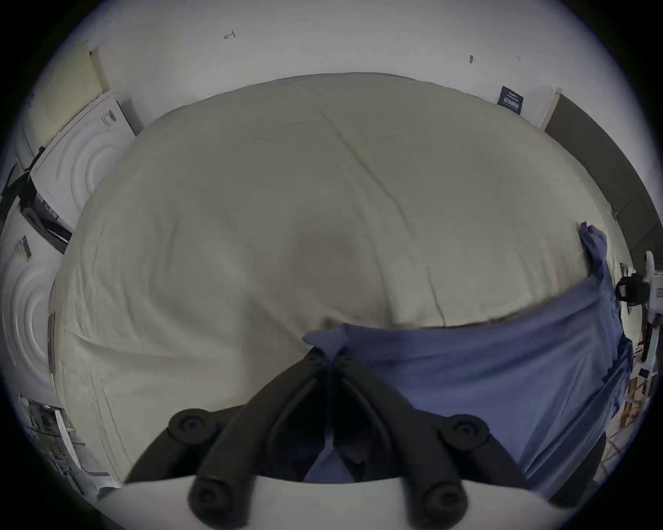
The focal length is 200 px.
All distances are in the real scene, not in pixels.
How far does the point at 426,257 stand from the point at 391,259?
2.9 cm

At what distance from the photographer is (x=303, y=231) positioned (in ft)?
0.505

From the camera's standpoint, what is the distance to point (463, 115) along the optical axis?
30.2 cm

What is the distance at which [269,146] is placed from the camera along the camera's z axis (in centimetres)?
21.7

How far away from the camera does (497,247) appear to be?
0.468 feet

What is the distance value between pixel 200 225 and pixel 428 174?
24.5cm

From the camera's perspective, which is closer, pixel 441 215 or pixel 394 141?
pixel 441 215

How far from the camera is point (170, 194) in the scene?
195 millimetres

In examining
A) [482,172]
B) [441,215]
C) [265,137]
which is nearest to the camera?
[441,215]

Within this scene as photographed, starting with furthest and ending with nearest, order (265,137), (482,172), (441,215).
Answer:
(265,137), (482,172), (441,215)

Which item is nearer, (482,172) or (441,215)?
(441,215)

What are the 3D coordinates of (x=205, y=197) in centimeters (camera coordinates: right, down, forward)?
(-14.1, -7.7, 18.1)

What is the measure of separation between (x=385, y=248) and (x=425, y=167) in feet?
0.413

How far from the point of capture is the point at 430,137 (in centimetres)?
22.4

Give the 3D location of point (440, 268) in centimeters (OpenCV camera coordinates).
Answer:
(8.3, 0.2, 13.6)

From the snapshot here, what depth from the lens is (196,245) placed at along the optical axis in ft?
0.508

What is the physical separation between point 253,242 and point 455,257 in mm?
166

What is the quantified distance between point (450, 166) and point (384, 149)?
8.6 cm

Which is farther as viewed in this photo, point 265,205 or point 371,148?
point 371,148

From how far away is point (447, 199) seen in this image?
0.166m

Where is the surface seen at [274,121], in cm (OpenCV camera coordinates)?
(-9.6, -24.1, 25.8)

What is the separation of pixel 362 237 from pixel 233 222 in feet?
0.378

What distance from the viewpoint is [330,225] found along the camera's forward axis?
0.155 m
